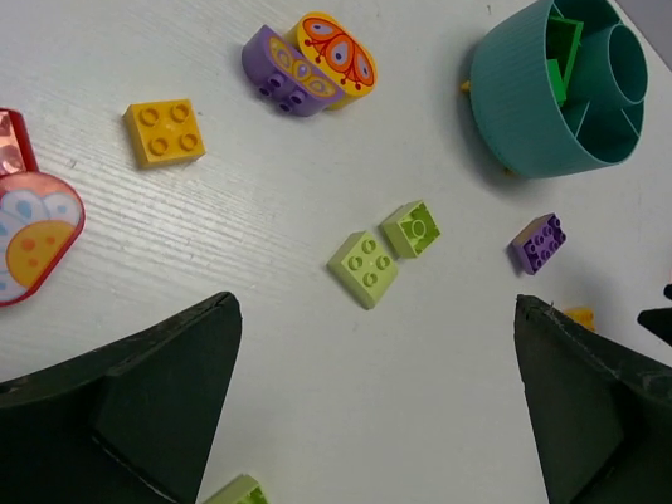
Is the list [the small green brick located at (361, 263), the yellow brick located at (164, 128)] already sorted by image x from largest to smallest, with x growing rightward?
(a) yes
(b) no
a

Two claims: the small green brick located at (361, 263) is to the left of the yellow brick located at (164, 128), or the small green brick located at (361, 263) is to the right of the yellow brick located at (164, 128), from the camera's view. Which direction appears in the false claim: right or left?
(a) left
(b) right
a

